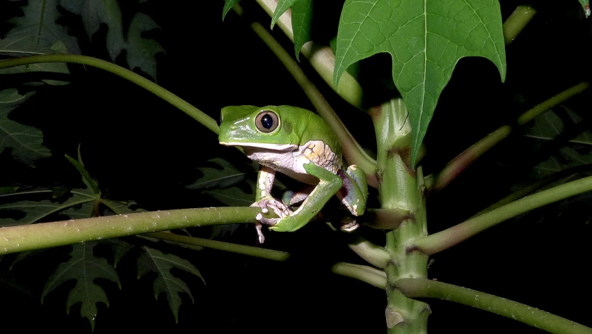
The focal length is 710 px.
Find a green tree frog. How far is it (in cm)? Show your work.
Position in the image: (295, 160)
Endpoints: (225, 107), (356, 216)
Size in the image = √((356 - 225)² + (216 - 107)²) = 170 px
Actual size ≈ 11.0 cm
Depth = focal length · actual size / size in the image = 710 · 11.0 / 170 = 45.9 cm
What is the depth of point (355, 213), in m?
0.430
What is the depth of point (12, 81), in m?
0.629
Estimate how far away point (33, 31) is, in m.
0.603
